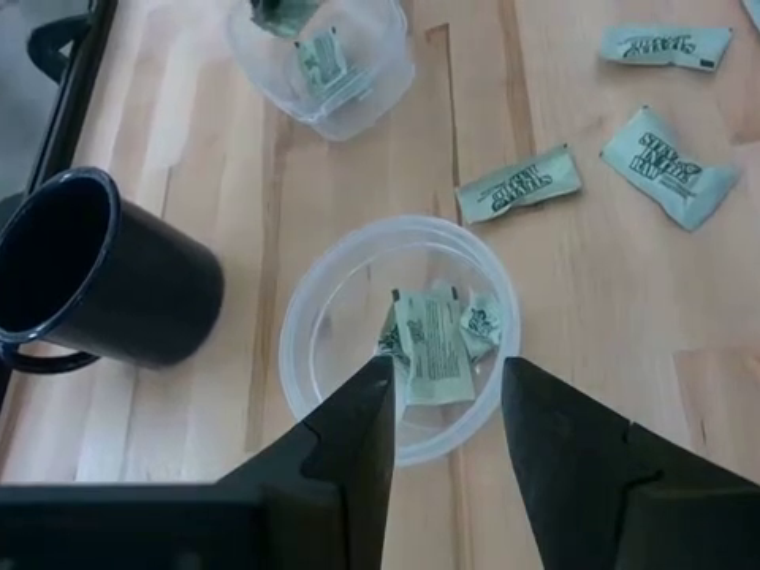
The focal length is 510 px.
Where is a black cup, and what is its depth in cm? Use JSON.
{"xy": [102, 285], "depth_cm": 25.1}
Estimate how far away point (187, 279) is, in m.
0.302
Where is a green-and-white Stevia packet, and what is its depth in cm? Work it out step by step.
Pixel: (637, 45)
Opposite edges: (602, 46), (725, 49)
Size in pixels = √((725 − 602)² + (49 − 46)²) = 123 px
Actual size ≈ 6.0 cm
Depth = focal length × actual size / size in pixels = 510 × 6.0 / 123 = 24.9 cm
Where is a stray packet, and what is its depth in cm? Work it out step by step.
Pixel: (689, 187)
Opposite edges: (625, 127), (718, 206)
Size in pixels = √((718 − 625)² + (206 − 127)²) = 122 px
Actual size ≈ 5.7 cm
Depth = focal length × actual size / size in pixels = 510 × 5.7 / 122 = 23.8 cm
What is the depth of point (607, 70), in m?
0.275
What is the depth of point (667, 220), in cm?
23.4
